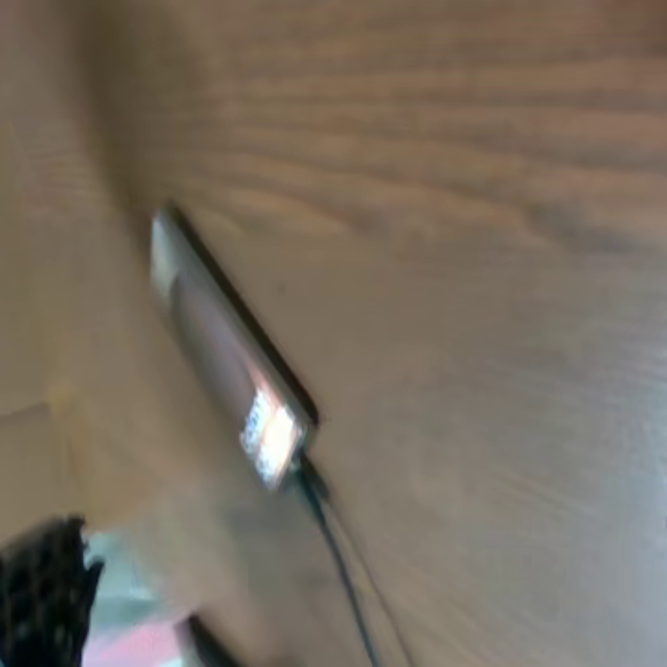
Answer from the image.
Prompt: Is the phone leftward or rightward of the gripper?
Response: left

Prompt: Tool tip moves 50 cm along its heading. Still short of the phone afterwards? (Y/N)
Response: N

